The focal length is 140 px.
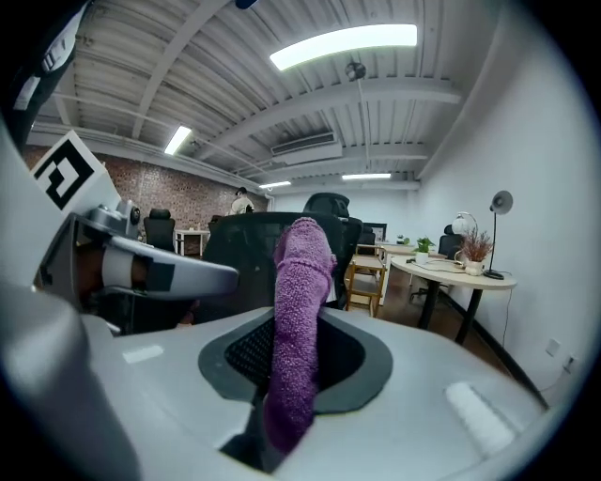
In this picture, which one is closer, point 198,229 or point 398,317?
point 398,317

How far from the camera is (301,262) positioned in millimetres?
93

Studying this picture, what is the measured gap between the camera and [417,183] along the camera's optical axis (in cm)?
308.7

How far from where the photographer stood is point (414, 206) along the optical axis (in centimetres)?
340.7

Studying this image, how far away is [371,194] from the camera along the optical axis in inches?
164.91

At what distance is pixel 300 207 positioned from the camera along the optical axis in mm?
4854

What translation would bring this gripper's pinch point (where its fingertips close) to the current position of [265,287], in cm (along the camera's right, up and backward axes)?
(-7.4, -7.5, -24.0)

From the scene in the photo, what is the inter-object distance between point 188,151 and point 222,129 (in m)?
1.52

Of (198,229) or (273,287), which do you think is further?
(198,229)

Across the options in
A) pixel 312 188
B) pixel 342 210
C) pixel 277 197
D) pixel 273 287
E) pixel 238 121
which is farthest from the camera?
pixel 277 197

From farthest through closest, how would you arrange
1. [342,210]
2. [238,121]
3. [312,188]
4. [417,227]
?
[312,188] → [417,227] → [238,121] → [342,210]

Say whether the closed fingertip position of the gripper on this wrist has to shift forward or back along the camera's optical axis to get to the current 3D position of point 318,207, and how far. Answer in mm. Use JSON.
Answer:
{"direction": "forward", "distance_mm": 702}

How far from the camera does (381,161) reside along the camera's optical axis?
10.492ft

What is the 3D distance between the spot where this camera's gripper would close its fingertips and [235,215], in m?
0.48

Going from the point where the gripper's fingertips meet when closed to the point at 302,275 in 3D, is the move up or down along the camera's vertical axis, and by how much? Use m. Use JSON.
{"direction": "up", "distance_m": 0.029}

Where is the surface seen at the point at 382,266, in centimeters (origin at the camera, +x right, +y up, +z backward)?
(67.0, -22.4, -100.2)

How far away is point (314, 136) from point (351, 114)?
0.81 meters

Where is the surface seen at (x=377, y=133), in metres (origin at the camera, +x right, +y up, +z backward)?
(1.634, 2.096, -2.260)

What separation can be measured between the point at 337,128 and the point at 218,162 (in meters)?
3.43

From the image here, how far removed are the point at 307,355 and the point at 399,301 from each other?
2380 mm

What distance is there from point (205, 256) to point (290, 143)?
117.19 inches

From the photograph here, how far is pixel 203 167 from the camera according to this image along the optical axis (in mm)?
3262

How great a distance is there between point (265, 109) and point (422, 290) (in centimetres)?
400.0

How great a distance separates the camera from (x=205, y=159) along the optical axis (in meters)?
3.39

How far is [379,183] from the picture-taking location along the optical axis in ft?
11.91

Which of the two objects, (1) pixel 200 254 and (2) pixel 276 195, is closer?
(1) pixel 200 254

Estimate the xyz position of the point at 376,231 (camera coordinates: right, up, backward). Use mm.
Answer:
(2624, 203, -4354)
